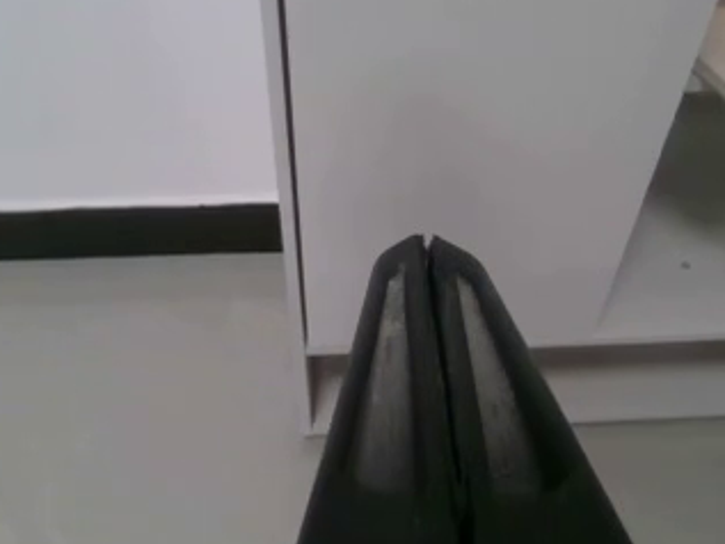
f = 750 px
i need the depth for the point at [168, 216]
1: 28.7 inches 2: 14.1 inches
1

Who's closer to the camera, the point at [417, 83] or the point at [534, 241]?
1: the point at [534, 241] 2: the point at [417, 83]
2

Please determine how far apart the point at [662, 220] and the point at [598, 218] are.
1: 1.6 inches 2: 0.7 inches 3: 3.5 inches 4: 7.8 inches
4

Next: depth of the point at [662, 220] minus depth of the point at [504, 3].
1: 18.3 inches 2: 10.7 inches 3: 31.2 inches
2

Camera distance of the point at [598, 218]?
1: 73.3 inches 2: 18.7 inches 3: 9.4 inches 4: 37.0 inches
2

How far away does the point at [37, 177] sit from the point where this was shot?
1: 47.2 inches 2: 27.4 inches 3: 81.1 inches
2

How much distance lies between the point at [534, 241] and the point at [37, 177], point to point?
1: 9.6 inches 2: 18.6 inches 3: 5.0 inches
2

